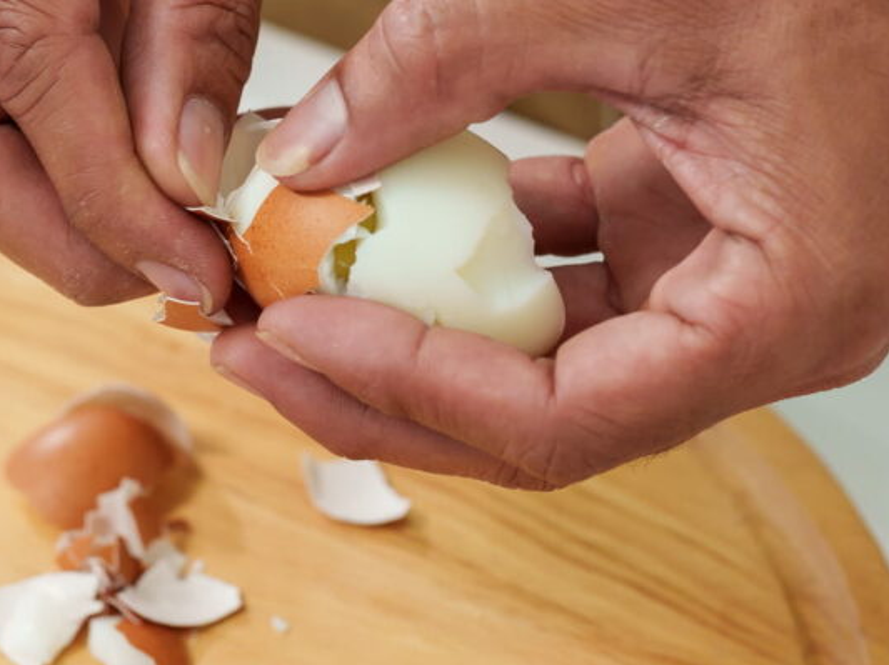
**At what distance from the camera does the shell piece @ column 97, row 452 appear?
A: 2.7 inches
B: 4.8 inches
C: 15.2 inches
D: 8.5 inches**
C: 15.2 inches

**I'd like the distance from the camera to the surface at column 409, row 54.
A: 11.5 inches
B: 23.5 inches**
A: 11.5 inches

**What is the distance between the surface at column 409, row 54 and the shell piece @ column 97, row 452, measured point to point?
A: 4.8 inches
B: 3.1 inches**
A: 4.8 inches

